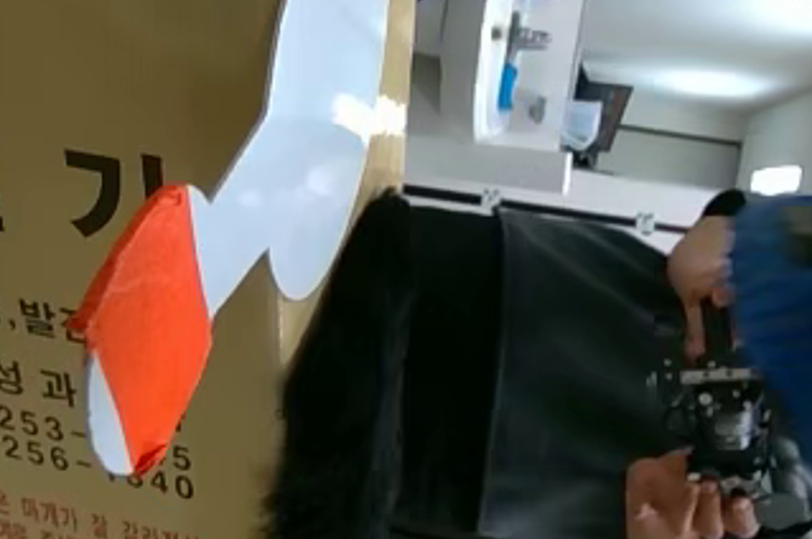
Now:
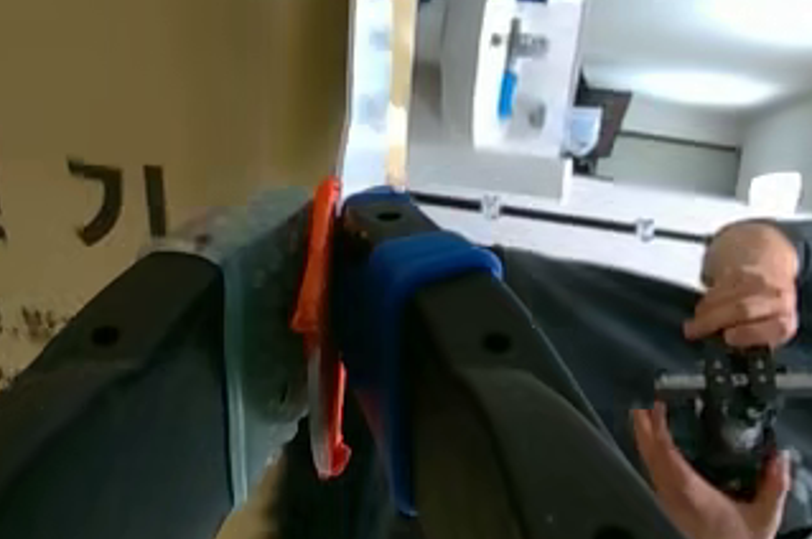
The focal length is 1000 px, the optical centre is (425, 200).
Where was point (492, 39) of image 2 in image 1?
[492, 32]
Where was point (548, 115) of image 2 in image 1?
[548, 109]
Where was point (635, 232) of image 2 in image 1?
[635, 226]
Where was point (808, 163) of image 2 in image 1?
[808, 157]
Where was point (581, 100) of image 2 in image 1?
[581, 94]
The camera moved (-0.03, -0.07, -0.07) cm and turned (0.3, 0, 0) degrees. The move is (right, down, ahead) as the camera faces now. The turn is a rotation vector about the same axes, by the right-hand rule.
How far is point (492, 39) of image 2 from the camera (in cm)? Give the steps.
Same point in image 1: (492, 32)
Lens distortion: small
Corrected for the turn = (492, 32) rotated by (-0.3, 0, 0) degrees = (492, 37)
Shift in y = 37 - 39 = -2 px, too small to triangulate
Depth ≈ 243.0 cm
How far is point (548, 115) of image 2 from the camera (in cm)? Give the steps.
Same point in image 1: (548, 109)
Lens distortion: small
Corrected for the turn = (548, 109) rotated by (-0.3, 0, 0) degrees = (548, 114)
Shift in y = 114 - 115 = -1 px, too small to triangulate
Depth ≈ 262.0 cm
